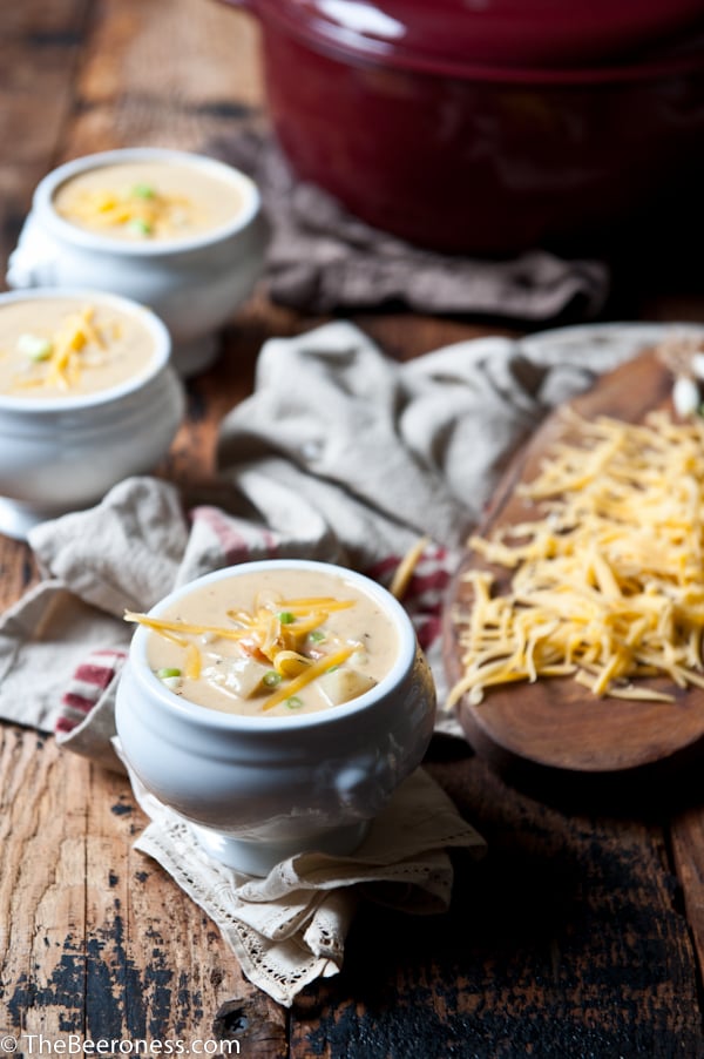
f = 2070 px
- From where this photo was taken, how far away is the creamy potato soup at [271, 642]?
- 0.810 meters.
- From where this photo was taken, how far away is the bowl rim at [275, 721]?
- 0.778 meters.
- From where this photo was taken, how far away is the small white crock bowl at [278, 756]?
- 0.783 meters.
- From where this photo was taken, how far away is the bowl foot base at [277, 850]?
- 0.843 meters.
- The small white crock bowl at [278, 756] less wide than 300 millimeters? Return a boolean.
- True
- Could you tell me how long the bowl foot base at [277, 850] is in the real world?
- 0.063 meters.
